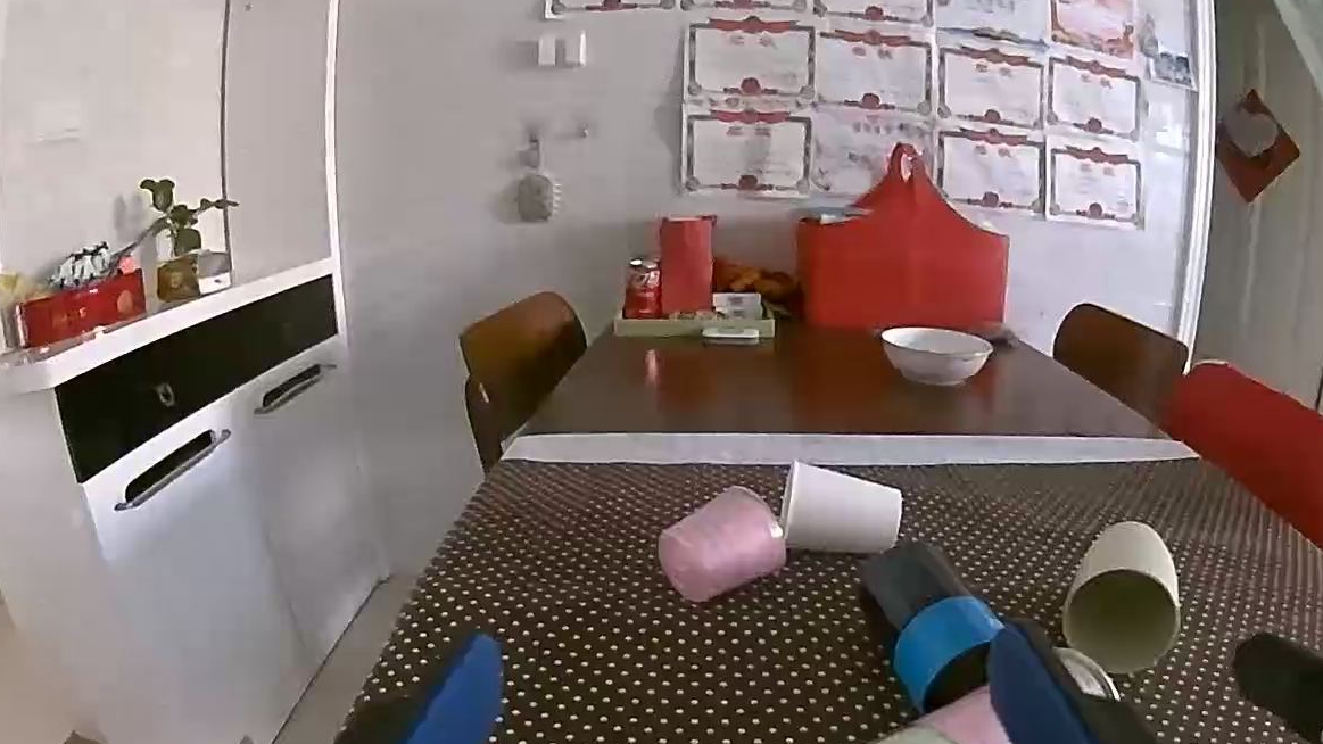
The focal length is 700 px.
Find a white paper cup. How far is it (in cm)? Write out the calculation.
Position in the image: (841, 510)
Edges: (782, 503), (900, 523)
Size in the image = √((900 - 782)² + (523 - 503)²) = 120 px
Real size ≈ 9.5 cm
Depth = focal length × real size / size in the image = 700 × 9.5 / 120 = 55.4 cm
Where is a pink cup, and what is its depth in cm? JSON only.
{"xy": [719, 544], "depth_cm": 47.5}
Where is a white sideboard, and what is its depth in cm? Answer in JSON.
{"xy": [190, 459], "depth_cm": 94.2}
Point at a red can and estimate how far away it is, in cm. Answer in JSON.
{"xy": [642, 288], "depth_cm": 133.4}
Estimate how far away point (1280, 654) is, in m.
0.127
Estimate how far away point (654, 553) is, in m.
0.554
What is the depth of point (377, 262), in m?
1.466
